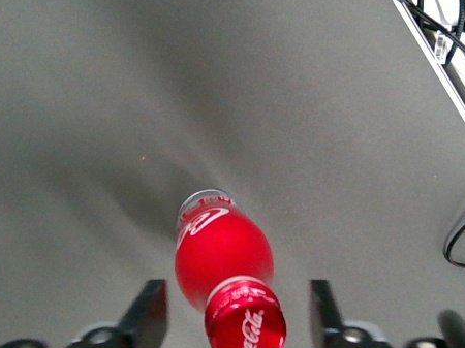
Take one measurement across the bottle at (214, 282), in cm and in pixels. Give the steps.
Real span ≈ 4.5 cm
Edge pixels: (181, 289), (273, 272)
Apparent span = √((273 - 181)² + (289 - 272)²) = 94 px
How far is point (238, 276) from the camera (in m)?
0.16
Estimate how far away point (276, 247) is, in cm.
32.6
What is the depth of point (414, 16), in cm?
34.7
